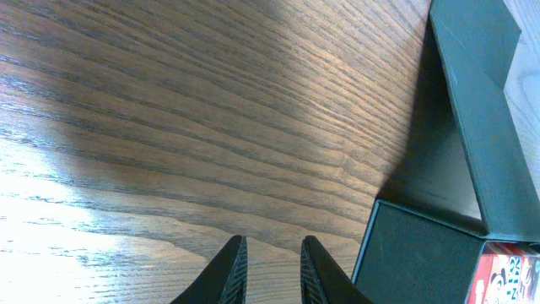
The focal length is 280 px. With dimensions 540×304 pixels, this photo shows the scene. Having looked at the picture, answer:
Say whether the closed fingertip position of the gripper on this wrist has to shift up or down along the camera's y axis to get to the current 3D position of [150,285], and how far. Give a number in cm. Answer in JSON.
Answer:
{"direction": "down", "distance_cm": 3.5}

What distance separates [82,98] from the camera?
0.111 meters

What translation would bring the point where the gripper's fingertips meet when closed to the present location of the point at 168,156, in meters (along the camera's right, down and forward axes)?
(-0.050, -0.032, 0.039)

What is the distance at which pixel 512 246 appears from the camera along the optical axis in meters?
0.219

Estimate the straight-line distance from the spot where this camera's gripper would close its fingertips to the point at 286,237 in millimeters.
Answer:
96

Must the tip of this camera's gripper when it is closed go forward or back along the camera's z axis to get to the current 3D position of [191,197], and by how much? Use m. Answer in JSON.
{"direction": "forward", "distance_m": 0.049}

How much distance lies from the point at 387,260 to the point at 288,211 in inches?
3.99

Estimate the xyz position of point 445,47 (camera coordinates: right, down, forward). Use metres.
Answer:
(0.144, -0.087, 0.226)

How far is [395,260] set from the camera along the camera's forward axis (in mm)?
216

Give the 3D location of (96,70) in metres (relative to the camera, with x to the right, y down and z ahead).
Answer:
(-0.072, -0.034, 0.112)

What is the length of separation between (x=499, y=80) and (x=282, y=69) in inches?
12.92

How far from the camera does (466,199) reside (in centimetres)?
35.0

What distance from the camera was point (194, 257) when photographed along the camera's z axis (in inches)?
5.97

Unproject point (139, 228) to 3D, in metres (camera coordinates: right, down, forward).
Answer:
(-0.064, 0.037, 0.133)

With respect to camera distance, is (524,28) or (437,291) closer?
(437,291)

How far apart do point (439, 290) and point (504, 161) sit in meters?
0.144

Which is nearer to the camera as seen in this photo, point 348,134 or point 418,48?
point 348,134

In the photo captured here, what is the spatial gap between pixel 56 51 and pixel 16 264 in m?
0.086

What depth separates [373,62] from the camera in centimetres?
20.5

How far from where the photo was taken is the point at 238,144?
0.154m

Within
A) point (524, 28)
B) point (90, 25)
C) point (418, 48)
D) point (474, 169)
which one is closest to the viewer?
point (90, 25)

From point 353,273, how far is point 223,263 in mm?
202

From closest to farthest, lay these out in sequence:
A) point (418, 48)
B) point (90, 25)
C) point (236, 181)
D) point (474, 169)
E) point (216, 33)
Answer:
point (90, 25), point (216, 33), point (236, 181), point (474, 169), point (418, 48)

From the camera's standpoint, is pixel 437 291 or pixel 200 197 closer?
pixel 200 197

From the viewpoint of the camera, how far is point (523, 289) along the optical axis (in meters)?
0.237

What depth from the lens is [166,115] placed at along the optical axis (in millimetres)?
130

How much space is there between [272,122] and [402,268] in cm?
15.4
